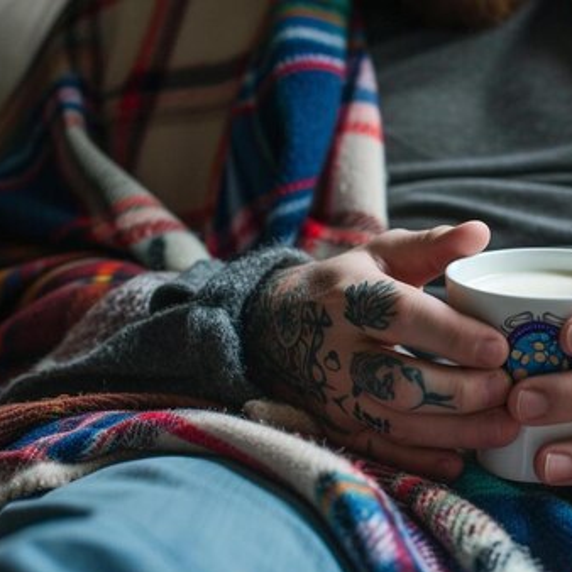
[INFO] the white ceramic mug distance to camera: 581 millimetres
